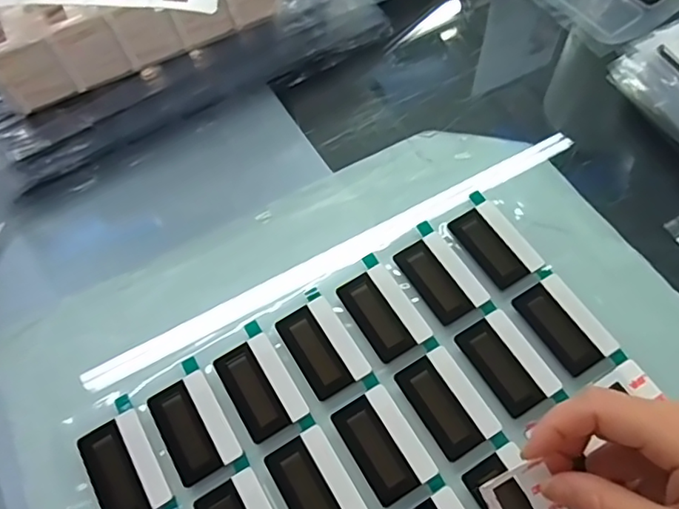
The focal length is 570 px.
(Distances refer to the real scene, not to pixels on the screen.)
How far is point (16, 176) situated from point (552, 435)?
348 mm

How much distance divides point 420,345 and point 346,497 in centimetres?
9.0

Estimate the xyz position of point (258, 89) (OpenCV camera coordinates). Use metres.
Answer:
(-0.058, -0.119, 0.415)

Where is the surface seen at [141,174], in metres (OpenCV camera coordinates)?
(-0.136, -0.054, 0.392)

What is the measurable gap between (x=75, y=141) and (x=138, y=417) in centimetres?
18.3

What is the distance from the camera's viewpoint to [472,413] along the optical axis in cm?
30.6

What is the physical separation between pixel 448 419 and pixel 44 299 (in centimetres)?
25.3

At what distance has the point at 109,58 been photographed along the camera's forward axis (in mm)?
352

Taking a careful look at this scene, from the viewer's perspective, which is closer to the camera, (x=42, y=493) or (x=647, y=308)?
(x=42, y=493)

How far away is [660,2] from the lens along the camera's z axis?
0.431 metres

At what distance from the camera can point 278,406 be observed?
0.313 m

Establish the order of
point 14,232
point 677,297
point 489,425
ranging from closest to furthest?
point 489,425 < point 677,297 < point 14,232

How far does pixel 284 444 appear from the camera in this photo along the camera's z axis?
0.304 meters

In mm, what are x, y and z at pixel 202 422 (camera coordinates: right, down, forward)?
(-74, 91, 310)

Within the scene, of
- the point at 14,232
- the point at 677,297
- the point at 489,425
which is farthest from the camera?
the point at 14,232

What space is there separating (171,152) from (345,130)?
122 mm

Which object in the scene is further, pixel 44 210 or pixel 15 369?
pixel 44 210

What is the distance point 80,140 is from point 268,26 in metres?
0.149

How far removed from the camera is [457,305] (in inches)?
13.13

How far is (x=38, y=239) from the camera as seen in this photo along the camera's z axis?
37.2 centimetres

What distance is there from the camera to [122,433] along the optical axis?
0.309 m

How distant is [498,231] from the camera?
35.3 cm

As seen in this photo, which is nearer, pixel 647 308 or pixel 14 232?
pixel 647 308
